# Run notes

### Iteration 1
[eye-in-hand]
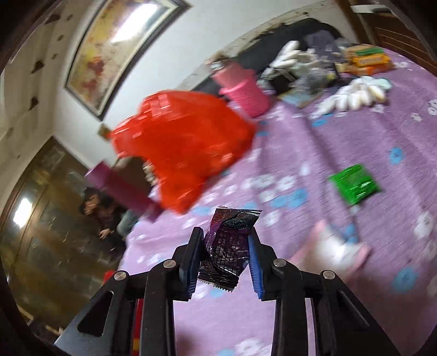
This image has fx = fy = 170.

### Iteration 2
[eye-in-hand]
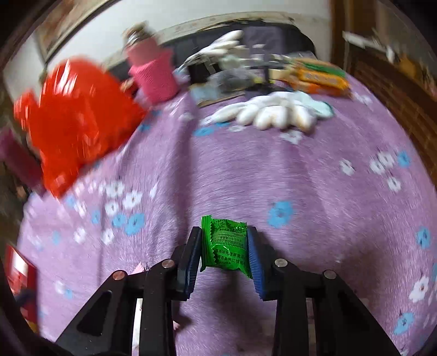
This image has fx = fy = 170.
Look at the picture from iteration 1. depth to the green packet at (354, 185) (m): 0.126
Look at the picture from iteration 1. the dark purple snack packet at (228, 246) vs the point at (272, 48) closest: dark purple snack packet at (228, 246)
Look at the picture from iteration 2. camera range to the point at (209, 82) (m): 0.287
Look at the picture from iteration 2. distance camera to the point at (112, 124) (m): 0.209
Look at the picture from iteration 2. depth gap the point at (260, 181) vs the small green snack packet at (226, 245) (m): 0.041
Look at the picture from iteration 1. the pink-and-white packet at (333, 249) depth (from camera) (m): 0.109
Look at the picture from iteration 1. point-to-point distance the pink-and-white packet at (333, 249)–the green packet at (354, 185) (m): 0.067
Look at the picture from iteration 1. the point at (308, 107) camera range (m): 0.262
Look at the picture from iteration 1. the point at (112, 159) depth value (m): 2.447
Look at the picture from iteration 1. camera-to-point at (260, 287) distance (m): 0.068
